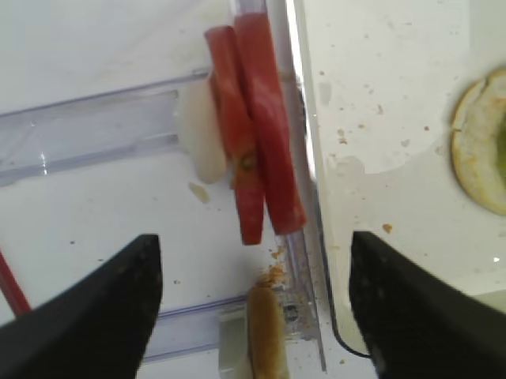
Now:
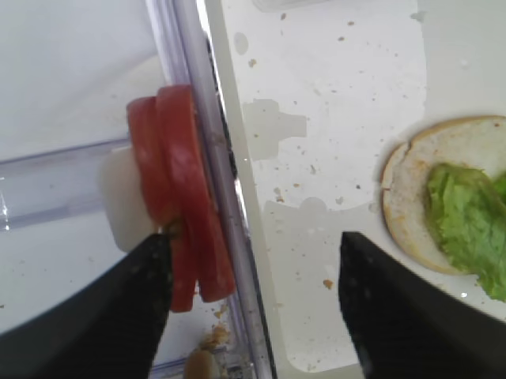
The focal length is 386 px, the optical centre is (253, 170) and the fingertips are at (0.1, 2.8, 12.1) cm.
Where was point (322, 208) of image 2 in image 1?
[387, 151]
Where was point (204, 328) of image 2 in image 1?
[261, 268]
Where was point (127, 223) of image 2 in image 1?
[205, 154]
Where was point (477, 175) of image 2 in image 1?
out of view
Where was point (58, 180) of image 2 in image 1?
[126, 119]
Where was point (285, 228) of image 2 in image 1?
[346, 171]
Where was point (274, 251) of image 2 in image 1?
[334, 195]
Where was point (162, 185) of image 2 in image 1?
[242, 115]
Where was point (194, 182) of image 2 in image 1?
[275, 112]
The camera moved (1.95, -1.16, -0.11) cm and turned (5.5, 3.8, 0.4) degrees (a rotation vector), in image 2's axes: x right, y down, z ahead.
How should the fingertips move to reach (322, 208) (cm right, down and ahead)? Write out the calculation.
In image 1: (387, 151)
Lens distortion: small
Corrected for the turn = (387, 151) rotated by (-5.5, -3.8, -0.4) degrees = (359, 187)
Disparity in x = 359 − 322 = 37 px
Pixels from centre = 359 − 253 = 106 px
Depth = (focal length × move right − pixels from centre × move ahead) / disparity = (386 × 1.95 − 106 × (-0.11)) / 37 = (752.7 − (-11.66)) / 37 = 764.36 / 37 = 20.7 cm
Right of the camera = (x − centre x) × depth / focal length = (322 − 253) × 20.7 / 386 = 3.7 cm
Down from the camera = (y − centre y) × depth / focal length = (208 − 170) × 20.7 / 386 = 2.0 cm
Offset = (right, down, depth) − fingertips = (3.7, 2.0, 20.7) − (0.1, 2.8, 12.1) = (3.6, -0.8, 8.6) cm
Is that point where the fingertips would close? no
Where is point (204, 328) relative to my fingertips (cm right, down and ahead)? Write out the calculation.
In image 1: (261, 268)
Lens distortion: small
Corrected for the turn = (261, 268) rotated by (-5.5, -3.8, -0.4) degrees = (236, 309)
Disparity in x = 236 − 204 = 32 px
Pixels from centre = 236 − 253 = -17 px
Depth = (focal length × move right − pixels from centre × move ahead) / disparity = (386 × 1.95 − (-17) × (-0.11)) / 32 = (752.7 − 1.87) / 32 = 750.83 / 32 = 23.5 cm
Right of the camera = (x − centre x) × depth / focal length = (204 − 253) × 23.5 / 386 = -3.0 cm
Down from the camera = (y − centre y) × depth / focal length = (328 − 170) × 23.5 / 386 = 9.6 cm
Offset = (right, down, depth) − fingertips = (-3.0, 9.6, 23.5) − (0.1, 2.8, 12.1) = (-3.1, 6.8, 11.4) cm
Is that point where the fingertips would close? no
